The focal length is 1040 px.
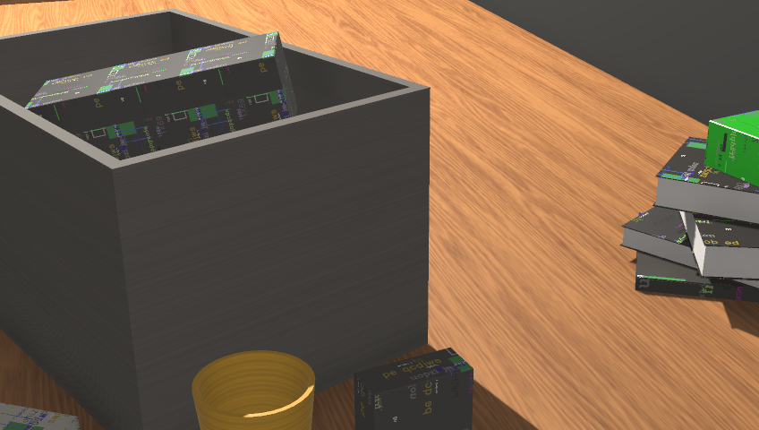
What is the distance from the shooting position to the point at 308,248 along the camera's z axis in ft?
2.462

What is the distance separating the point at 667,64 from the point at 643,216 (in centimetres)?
50.3

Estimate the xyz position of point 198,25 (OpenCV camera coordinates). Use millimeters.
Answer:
(-174, -181, 1000)

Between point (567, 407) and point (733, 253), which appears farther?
point (733, 253)

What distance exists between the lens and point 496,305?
0.928 meters

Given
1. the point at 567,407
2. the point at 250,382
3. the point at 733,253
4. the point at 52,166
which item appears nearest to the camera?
the point at 250,382

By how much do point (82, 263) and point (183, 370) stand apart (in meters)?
0.099

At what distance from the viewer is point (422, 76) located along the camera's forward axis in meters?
1.616

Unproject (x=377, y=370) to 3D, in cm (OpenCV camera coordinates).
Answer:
(-0.1, 10.0, 67.3)

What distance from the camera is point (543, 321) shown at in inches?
35.49

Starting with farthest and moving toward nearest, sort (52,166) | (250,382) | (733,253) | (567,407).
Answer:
(733,253), (567,407), (52,166), (250,382)

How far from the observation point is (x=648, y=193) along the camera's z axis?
1.168 metres

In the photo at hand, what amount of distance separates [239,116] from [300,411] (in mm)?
277

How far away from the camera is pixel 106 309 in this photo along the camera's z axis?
2.285 feet

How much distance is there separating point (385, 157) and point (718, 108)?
731 mm

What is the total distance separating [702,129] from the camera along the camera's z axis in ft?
4.491

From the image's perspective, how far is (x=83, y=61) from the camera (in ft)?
3.257

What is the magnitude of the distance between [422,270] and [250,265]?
171 millimetres

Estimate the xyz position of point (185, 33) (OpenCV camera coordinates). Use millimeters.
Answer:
(-190, -177, 1023)

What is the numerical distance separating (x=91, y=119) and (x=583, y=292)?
456 millimetres

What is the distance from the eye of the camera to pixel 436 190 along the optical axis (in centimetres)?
118.2

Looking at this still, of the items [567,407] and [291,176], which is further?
[567,407]

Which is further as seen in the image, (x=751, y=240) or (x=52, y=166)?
(x=751, y=240)
